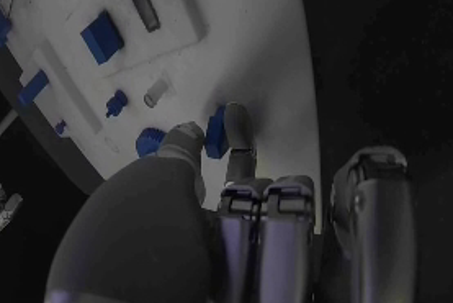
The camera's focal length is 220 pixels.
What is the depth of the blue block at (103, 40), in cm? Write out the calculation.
True span ≈ 2.1 cm
Edge pixels: (93, 22), (112, 55)
Apparent span = sqrt((112 - 93)^2 + (55 - 22)^2) = 38 px
Distance from the camera = focal length * true span / apparent span = 220 * 2.1 / 38 = 12.2 cm
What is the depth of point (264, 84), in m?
0.121
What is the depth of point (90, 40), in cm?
12.5
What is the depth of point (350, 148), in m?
0.121
